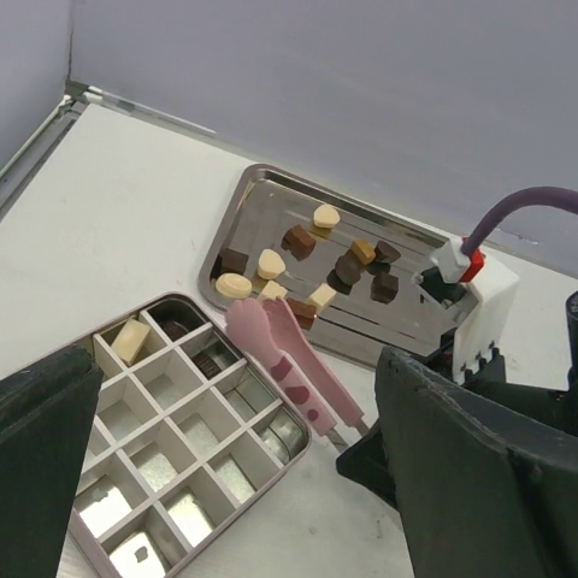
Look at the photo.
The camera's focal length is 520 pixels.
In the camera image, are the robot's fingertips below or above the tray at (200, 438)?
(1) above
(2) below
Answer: 1
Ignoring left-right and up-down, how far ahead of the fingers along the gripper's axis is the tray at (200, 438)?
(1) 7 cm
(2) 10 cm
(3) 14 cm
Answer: 2
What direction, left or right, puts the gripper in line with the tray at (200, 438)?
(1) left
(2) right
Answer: 1
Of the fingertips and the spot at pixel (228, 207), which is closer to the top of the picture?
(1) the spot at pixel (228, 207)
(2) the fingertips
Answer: 1
